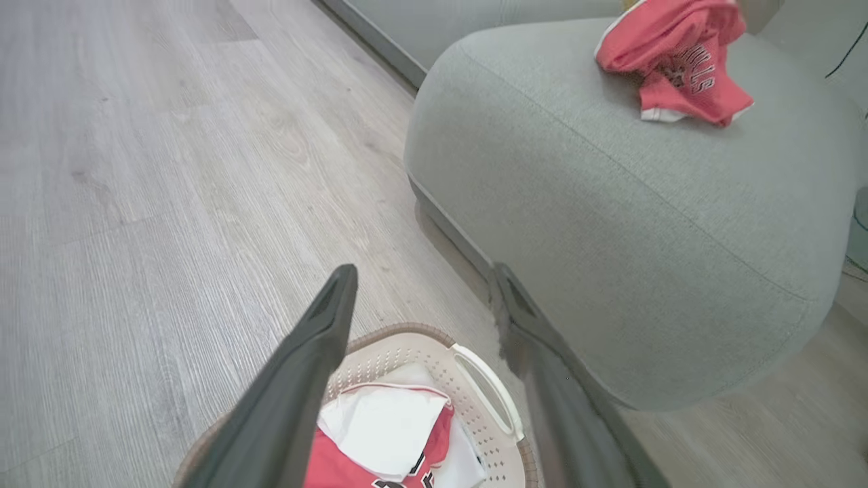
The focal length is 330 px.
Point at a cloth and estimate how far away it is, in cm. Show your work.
Location: (378, 421)
Edge pixels: (344, 391), (425, 445)
Span in pixels = √((425 - 344)² + (445 - 391)²) = 97 px
Real span ≈ 10.7 cm
Depth = focal length × real span / span in pixels = 330 × 10.7 / 97 = 36.4 cm
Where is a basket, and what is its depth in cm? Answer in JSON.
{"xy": [408, 343], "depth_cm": 38.8}
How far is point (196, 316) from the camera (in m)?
0.476
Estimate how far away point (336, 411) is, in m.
0.355
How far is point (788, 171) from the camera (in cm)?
33.8
